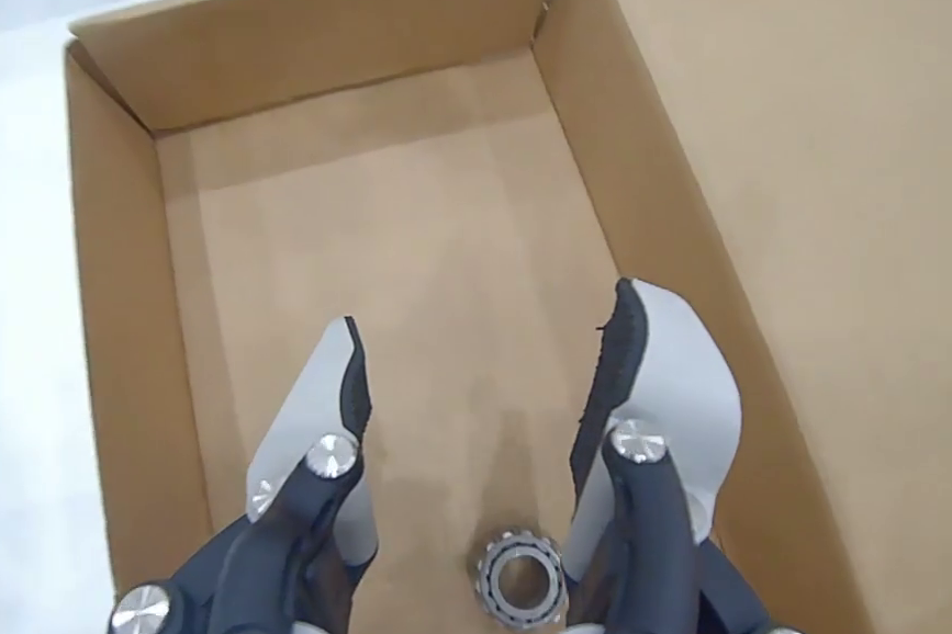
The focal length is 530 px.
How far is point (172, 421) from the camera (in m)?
0.206
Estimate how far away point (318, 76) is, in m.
0.252
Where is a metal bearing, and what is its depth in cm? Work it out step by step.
Location: (518, 589)
Endpoints: (507, 531), (531, 628)
Apparent size = sqrt((531 - 507)**2 + (628 - 531)**2) = 100 px
True size ~ 3.5 cm
Distance = focal length * true size / apparent size = 530 * 3.5 / 100 = 18.6 cm
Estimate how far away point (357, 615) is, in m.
0.203
